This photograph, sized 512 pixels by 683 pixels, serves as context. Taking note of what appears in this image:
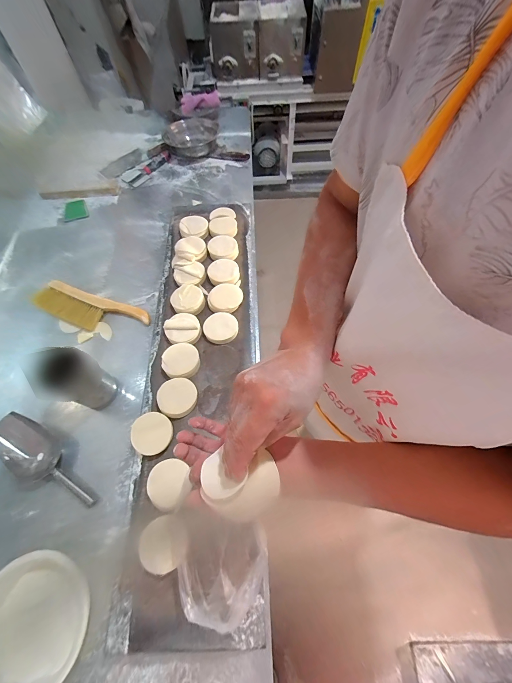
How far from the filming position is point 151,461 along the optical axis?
0.591 metres

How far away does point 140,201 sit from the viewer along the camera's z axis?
3.400 ft

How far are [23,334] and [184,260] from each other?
1.530 ft

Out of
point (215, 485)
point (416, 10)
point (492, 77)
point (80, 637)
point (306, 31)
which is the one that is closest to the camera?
point (492, 77)

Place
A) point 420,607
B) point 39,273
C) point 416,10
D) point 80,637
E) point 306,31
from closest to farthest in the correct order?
point 416,10 < point 80,637 < point 39,273 < point 420,607 < point 306,31

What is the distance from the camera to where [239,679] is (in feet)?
1.494

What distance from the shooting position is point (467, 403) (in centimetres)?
22.8

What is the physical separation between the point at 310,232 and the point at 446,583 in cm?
158.2

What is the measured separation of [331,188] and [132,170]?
106.9 cm

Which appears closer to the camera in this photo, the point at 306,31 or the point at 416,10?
the point at 416,10

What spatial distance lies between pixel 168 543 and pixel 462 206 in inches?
25.31

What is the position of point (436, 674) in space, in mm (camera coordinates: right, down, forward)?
(655, 1207, 1004)

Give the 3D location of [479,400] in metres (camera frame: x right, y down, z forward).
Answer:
(0.175, 0.046, 0.216)

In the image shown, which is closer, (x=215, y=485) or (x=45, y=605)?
(x=215, y=485)

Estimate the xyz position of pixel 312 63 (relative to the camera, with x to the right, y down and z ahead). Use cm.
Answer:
(37.4, -183.3, 182.3)

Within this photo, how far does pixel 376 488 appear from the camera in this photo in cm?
31.7

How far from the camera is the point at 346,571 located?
44.91 inches

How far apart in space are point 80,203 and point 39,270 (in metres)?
0.316

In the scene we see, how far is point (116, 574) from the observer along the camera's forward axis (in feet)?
1.703

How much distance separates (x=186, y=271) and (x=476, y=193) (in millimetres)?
734

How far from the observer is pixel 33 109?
2.997 ft

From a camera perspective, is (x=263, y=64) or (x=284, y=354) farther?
(x=263, y=64)

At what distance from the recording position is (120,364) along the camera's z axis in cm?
72.0
